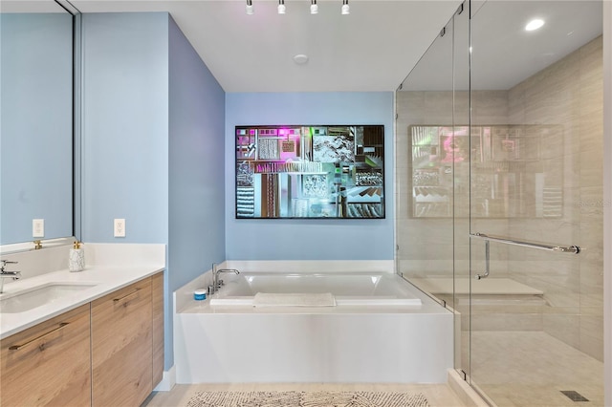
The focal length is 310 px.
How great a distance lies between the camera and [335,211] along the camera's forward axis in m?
3.29

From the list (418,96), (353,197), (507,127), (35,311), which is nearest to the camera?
(35,311)

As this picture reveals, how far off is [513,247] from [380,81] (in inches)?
84.7

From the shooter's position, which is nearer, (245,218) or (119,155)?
(119,155)

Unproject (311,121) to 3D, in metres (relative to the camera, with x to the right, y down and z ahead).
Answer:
(0.06, -0.89, 3.33)

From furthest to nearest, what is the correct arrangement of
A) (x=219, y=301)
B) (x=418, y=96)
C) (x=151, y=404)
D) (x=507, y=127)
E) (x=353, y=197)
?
(x=353, y=197), (x=418, y=96), (x=219, y=301), (x=151, y=404), (x=507, y=127)

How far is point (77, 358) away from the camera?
1.28 m

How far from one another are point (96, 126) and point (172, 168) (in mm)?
550

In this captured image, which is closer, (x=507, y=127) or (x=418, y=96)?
(x=507, y=127)

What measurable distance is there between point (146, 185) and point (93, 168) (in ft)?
1.23

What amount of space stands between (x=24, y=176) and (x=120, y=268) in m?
0.74

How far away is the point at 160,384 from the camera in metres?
2.01

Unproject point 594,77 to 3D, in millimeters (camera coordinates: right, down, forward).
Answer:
(992, -433, 1054)

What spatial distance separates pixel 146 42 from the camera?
1.99 meters

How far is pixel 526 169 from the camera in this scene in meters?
1.39

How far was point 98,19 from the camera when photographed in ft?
6.57

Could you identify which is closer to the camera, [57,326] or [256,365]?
[57,326]

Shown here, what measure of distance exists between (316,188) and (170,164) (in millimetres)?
1625

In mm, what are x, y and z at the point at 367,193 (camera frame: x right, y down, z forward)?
(661, -108, 3281)

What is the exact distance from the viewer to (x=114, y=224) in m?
1.99

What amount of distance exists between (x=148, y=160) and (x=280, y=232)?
167 centimetres

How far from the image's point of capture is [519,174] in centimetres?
143

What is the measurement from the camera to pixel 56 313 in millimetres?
1165
